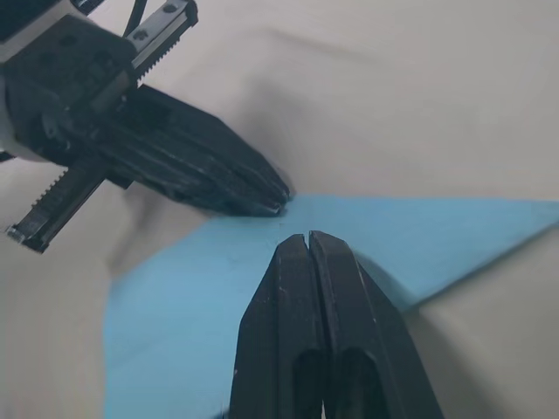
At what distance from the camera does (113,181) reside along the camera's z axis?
135mm

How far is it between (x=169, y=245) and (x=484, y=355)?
0.115 meters

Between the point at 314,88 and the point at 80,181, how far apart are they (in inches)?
4.06

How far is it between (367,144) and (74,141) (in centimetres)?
10.6

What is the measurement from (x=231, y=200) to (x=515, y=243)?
8.5cm

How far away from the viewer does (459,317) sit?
88mm

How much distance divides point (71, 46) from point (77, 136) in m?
0.029

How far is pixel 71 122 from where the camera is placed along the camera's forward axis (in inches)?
4.40

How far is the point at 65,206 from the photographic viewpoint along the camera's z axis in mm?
122

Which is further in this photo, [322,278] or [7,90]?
[7,90]

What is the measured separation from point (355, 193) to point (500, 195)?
1.66 inches

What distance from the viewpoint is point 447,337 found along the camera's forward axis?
8.7 cm

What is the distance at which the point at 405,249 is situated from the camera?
91mm

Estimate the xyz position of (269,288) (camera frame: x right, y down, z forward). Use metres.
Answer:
(-0.002, 0.017, 0.070)

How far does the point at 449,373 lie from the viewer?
0.270 ft

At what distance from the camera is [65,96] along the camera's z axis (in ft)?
0.349

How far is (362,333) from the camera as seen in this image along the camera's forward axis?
60 mm

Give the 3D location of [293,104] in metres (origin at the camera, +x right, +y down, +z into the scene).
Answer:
(0.006, -0.046, 0.154)

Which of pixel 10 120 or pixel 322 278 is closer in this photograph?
pixel 322 278

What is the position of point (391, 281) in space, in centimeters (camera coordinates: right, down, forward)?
(2.9, 1.9, 8.8)
